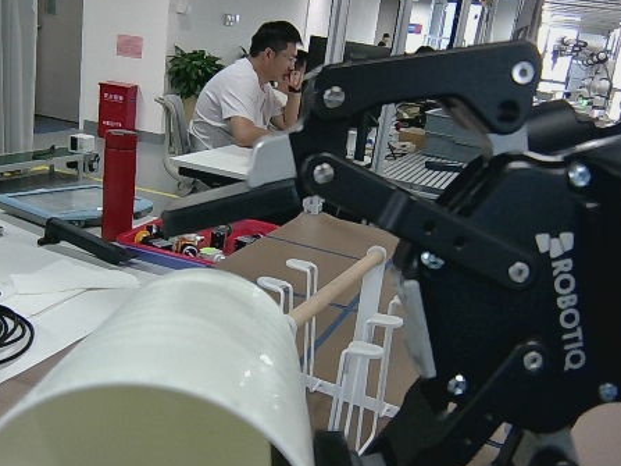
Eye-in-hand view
1. Could you check which is nearer to the camera, point x=328, y=392 or point x=109, y=219?
Pretty sure it's point x=328, y=392.
2. So how far is point x=249, y=348 from point x=377, y=330 in millimetres?
The distance is about 713 millimetres.
3. What's the distance to point x=249, y=348 from the camera position in millimetres?
Depth: 147 millimetres.
4. Report the depth difference of point x=377, y=330 with respect to point x=393, y=266. Answer in millimetres.
Roughly 656 millimetres.
